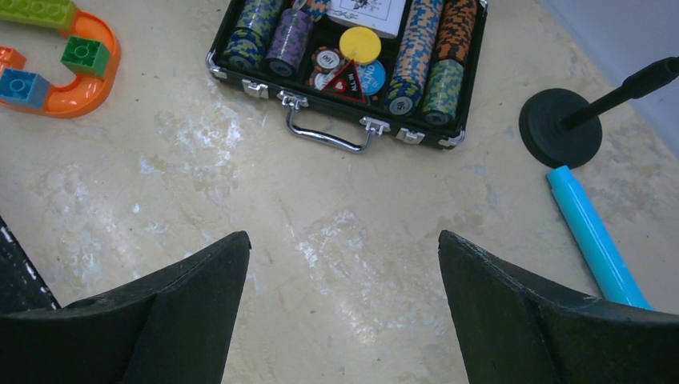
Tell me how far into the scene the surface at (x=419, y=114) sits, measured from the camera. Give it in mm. Approx. 408 mm
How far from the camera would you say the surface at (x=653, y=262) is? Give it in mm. Approx. 435 mm
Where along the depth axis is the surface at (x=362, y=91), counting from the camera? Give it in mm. Approx. 407 mm
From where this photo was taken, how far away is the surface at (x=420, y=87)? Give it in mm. Approx. 394 mm
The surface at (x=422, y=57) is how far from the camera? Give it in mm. Approx. 397 mm
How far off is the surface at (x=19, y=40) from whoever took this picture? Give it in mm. Approx. 387 mm
